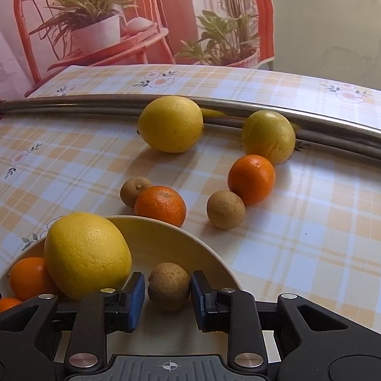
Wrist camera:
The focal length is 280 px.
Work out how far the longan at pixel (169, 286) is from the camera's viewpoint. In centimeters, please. 12.9 cm
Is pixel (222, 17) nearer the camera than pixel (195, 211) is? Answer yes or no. no
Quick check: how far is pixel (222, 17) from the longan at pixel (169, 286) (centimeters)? 97.5 cm
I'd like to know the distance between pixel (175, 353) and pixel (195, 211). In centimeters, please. 11.0 cm
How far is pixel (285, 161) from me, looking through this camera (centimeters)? 23.3 cm
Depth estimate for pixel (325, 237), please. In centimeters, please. 18.4 cm
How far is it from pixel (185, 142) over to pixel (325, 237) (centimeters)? 14.2 cm
